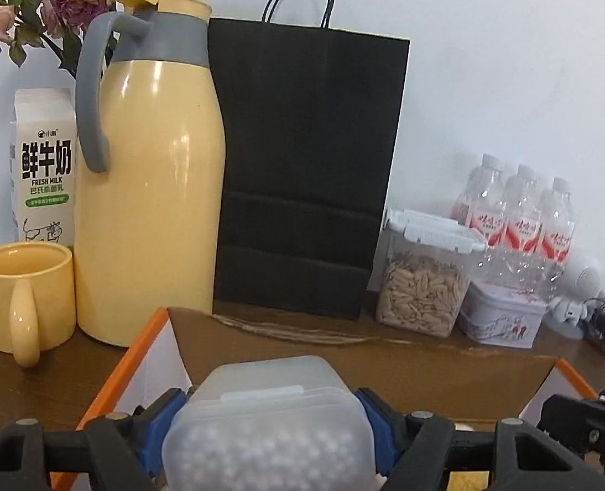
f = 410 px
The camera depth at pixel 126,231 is 310 millimetres.
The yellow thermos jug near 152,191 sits 308 millimetres from the camera.
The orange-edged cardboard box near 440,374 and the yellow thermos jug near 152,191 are 265 millimetres apart.
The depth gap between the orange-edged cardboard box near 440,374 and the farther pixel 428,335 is 174 millimetres.
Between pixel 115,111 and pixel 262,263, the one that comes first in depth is pixel 115,111.
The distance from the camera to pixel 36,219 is 385 millimetres.
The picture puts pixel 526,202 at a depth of 532 millimetres.
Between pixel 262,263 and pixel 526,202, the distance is 383 millimetres.
